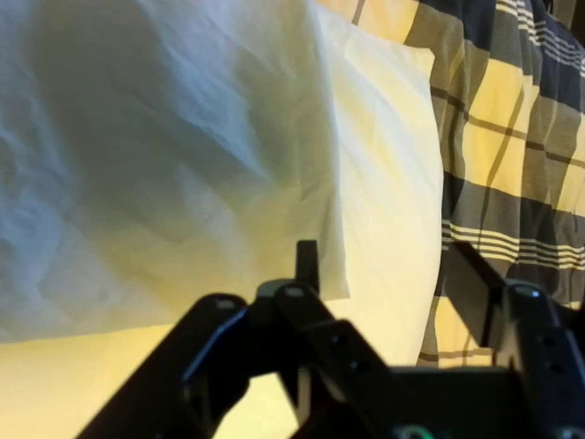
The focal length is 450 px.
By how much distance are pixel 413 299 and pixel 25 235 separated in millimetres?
290

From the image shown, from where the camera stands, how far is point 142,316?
23.8 cm

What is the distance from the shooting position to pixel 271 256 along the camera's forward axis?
0.866ft

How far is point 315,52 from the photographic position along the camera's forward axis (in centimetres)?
26.9

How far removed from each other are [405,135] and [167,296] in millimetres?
248

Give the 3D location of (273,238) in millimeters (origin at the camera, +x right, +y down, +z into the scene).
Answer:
(-11, 11, 263)

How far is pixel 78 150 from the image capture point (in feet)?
0.70

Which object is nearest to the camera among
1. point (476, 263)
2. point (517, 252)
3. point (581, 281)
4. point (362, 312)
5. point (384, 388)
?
point (384, 388)

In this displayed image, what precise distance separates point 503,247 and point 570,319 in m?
0.53

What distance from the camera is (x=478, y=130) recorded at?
1.828 ft

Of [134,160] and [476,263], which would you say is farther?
[134,160]

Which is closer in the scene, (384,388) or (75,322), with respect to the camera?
(384,388)

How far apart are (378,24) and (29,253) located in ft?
1.22

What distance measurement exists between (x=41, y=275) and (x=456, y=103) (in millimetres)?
466

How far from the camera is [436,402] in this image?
0.279 ft

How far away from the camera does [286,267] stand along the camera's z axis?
10.37 inches

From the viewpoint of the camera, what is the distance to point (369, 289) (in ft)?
1.13

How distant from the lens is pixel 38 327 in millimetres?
210

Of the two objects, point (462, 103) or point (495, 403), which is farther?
point (462, 103)

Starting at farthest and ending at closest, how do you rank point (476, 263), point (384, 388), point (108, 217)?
point (108, 217) > point (476, 263) > point (384, 388)

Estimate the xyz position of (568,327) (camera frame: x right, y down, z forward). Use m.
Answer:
(0.066, 0.026, 0.106)

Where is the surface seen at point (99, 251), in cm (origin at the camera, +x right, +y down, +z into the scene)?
(-9.5, 1.6, 22.3)

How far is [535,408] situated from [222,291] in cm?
20.1
